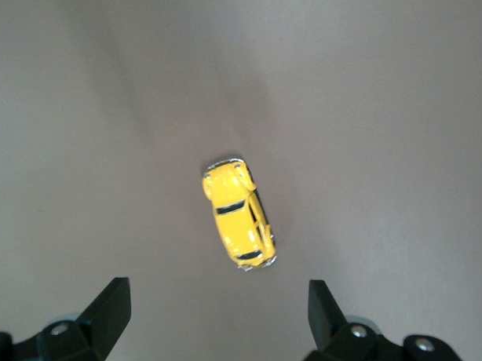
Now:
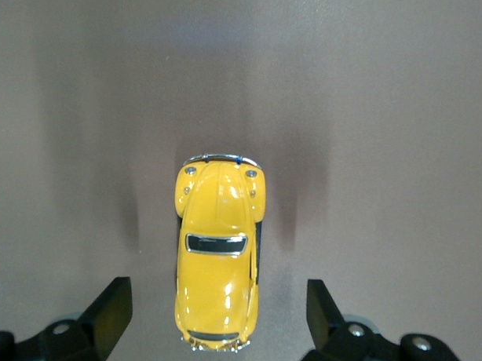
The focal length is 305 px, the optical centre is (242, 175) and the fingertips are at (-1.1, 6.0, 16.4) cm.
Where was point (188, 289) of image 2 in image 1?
[226, 233]
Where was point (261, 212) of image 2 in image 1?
[249, 184]
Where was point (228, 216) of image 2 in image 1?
[232, 192]
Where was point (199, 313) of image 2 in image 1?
[237, 245]
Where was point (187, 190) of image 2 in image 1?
[209, 186]
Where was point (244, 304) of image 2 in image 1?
[258, 235]
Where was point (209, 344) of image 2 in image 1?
[251, 262]
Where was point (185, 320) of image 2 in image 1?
[233, 251]
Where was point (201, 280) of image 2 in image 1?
[230, 227]
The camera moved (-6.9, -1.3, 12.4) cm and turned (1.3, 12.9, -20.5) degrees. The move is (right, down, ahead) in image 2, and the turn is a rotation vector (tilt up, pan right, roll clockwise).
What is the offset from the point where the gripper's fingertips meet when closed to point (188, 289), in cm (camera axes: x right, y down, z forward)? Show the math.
Same point in image 1: (226, 233)
Lens distortion: small
With the camera's turn undone = (226, 233) rotated by (-1.3, -12.9, 20.5) degrees = (134, 221)
Shift in y = 221 − 289 = -68 px
Pixels from centre = 221 − 175 = 46 px
Depth = (focal length × move down − pixels from centre × move ahead) ÷ shift = (305 × (-1.3) − 46 × 12.4) ÷ (-68) = (-396.5 − 570.4) ÷ (-68) = -966.9 ÷ (-68) = 14.2 cm
Right of the camera = (x − centre x) × depth ÷ focal length = (188 − 242) × 14.2 ÷ 305 = -2.5 cm
Down from the camera = (y − centre y) × depth ÷ focal length = (289 − 175) × 14.2 ÷ 305 = 5.3 cm
From the fingertips = (right, down, depth) − fingertips = (-2.5, 5.3, 14.2) − (-1.1, 6.0, 16.4) = (-1.4, -0.7, -2.2) cm
Is that point where the fingertips would close? yes
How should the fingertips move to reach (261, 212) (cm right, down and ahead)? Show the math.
Same point in image 1: (249, 184)
Lens distortion: small
With the camera's turn undone = (249, 184) rotated by (-1.3, -12.9, 20.5) degrees = (176, 181)
Shift in x = 176 − 261 = -85 px
Pixels from centre = 176 − 242 = -66 px
Depth = (focal length × move right − pixels from centre × move ahead) ÷ shift = (305 × (-6.9) − (-66) × 12.4) ÷ (-85) = (-2104.5 − (-818.4)) ÷ (-85) = -1286.1 ÷ (-85) = 15.1 cm
Right of the camera = (x − centre x) × depth ÷ focal length = (261 − 242) × 15.1 ÷ 305 = 0.9 cm
Down from the camera = (y − centre y) × depth ÷ focal length = (212 − 175) × 15.1 ÷ 305 = 1.8 cm
From the fingertips = (right, down, depth) − fingertips = (0.9, 1.8, 15.1) − (-1.1, 6.0, 16.4) = (2.0, -4.2, -1.3) cm
Is that point where the fingertips would close? no
